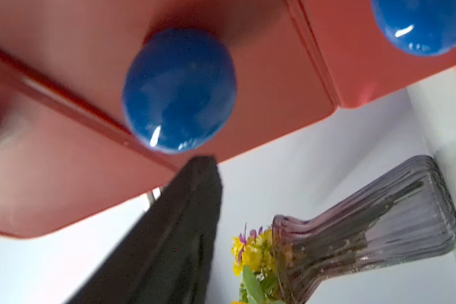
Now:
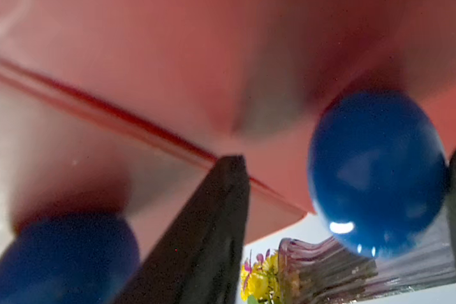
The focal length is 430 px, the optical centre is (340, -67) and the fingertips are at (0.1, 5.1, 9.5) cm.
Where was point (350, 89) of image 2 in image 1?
out of view
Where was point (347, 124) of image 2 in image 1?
out of view
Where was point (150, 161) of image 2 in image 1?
out of view
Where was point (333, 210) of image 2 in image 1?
[394, 19]
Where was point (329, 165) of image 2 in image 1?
out of view
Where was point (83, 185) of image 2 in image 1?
out of view
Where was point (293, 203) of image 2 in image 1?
[330, 85]
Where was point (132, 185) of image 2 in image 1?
[237, 3]
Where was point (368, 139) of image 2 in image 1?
out of view
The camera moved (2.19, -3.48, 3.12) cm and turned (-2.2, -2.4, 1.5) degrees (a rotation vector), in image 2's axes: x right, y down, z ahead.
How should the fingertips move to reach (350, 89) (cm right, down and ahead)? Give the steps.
Match in image 1: out of view, so can't triangulate
Depth ~ 9.1 cm
Right of the camera ~ 0.2 cm
Down from the camera ~ 3.1 cm
Offset = (right, down, depth) - fingertips = (0.2, 3.1, 9.1) - (0.1, 5.1, 9.5) = (0.1, -2.0, -0.4) cm
Between the fingers? no
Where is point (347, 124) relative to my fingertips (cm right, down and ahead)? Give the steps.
Match in image 1: out of view, so can't triangulate
Depth ~ 8.6 cm
Right of the camera ~ 0.1 cm
Down from the camera ~ 3.6 cm
Offset = (right, down, depth) - fingertips = (0.1, 3.6, 8.6) - (0.1, 5.1, 9.5) = (0.0, -1.5, -0.9) cm
Between the fingers? maybe
